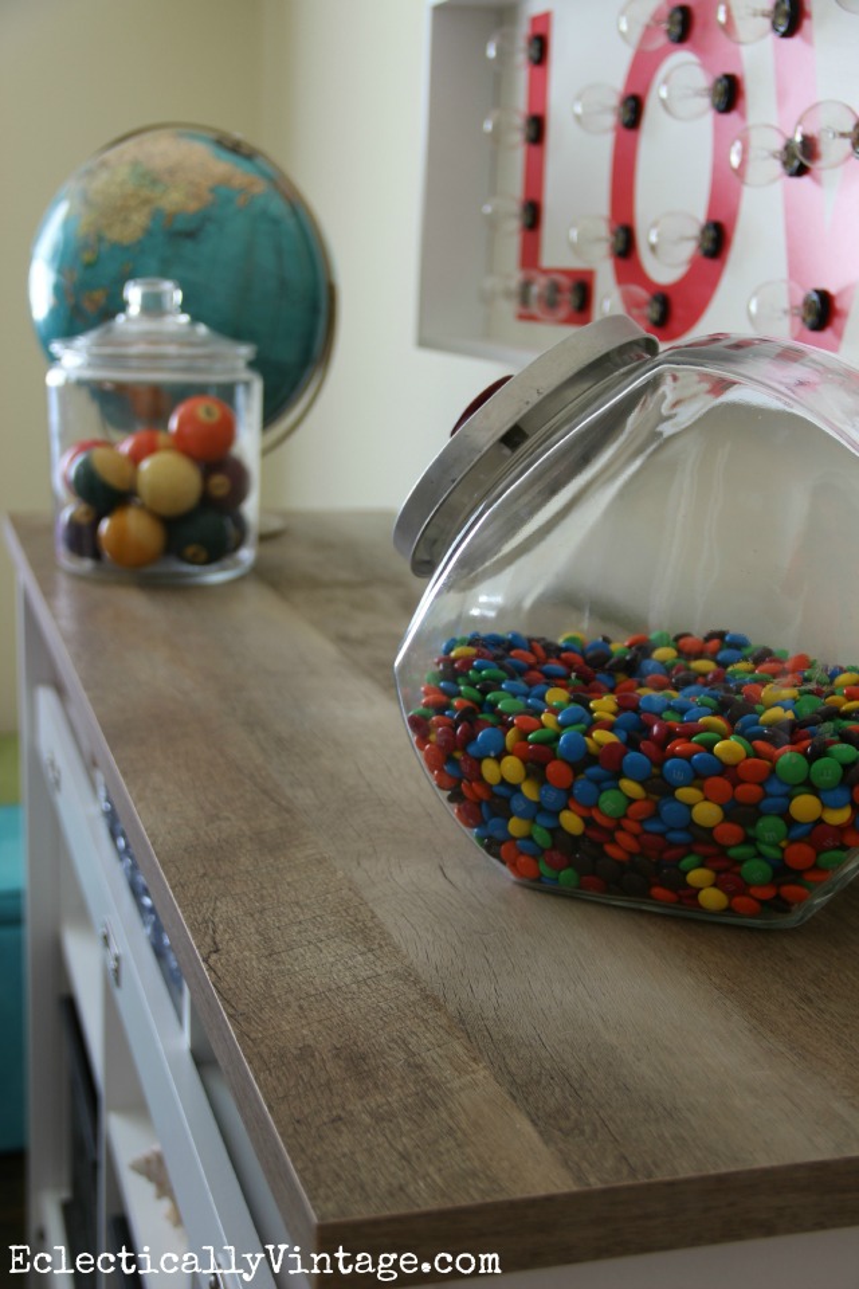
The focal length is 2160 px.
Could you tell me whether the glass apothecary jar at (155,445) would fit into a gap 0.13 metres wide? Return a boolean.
False
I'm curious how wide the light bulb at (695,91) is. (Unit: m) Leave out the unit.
0.04
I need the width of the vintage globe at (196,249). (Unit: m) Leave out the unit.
0.28
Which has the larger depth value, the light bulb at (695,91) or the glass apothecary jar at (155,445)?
glass apothecary jar
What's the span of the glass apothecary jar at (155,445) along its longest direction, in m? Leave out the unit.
0.25
